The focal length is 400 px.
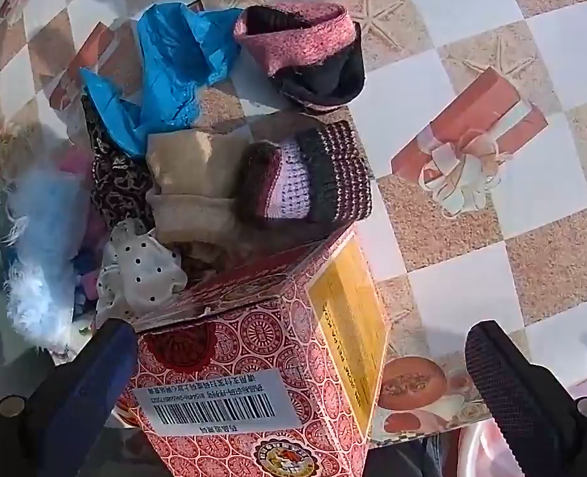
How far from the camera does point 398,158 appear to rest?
23.5cm

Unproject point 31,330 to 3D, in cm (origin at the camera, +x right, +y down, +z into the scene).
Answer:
(-19.1, 7.1, 24.0)

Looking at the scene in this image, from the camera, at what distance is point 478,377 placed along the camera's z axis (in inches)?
3.77

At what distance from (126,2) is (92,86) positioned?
0.117m

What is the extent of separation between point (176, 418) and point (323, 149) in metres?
0.150

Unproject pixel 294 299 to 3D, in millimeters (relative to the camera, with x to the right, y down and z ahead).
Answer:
(0, 18, 120)

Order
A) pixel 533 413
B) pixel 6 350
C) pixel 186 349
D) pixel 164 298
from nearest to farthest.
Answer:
pixel 533 413
pixel 186 349
pixel 164 298
pixel 6 350

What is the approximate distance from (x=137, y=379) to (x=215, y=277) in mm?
77

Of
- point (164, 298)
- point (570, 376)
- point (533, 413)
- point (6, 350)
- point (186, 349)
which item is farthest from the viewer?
point (6, 350)

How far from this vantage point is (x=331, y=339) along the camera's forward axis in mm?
137

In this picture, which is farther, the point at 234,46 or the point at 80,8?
the point at 80,8

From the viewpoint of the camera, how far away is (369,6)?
21.9 cm

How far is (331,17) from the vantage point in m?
0.179

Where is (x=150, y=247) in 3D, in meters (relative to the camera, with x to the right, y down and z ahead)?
(-0.076, 0.005, 0.202)

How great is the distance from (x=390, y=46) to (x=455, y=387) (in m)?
0.231

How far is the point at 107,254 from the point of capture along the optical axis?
24.3 cm

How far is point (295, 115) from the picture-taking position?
0.811ft

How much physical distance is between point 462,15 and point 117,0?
0.270m

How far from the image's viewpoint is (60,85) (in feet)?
0.978

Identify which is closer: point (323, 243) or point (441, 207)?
point (323, 243)

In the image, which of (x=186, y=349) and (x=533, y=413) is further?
(x=186, y=349)

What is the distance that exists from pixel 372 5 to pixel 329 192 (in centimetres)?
12.8

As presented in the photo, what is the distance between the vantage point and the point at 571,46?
0.185 meters
